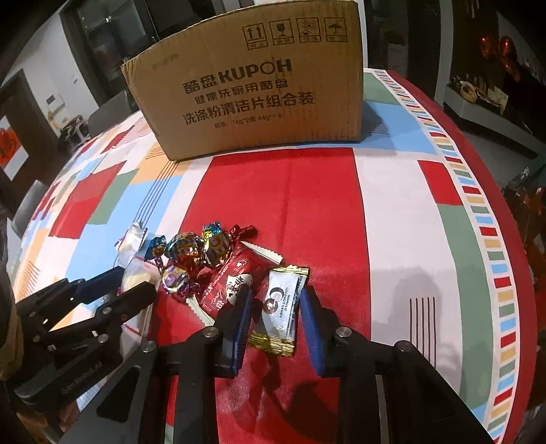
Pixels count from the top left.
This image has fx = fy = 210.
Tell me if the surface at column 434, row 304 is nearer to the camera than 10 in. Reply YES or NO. YES
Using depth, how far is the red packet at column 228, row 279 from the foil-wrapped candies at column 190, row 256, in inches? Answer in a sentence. The vector from the red packet at column 228, row 279 to the foil-wrapped candies at column 190, row 256 has a length of 1.4 in.
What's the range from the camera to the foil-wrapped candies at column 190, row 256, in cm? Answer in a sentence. The z-distance from the camera to the foil-wrapped candies at column 190, row 256 is 13.7 cm.
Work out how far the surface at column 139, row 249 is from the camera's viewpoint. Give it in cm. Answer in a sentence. The surface at column 139, row 249 appears at a camera distance of 15.8 cm.
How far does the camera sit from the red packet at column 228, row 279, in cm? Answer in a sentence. The camera is separated from the red packet at column 228, row 279 by 12.2 cm.
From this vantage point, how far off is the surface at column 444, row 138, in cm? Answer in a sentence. Relative to the camera, the surface at column 444, row 138 sits at a depth of 18.8 cm.
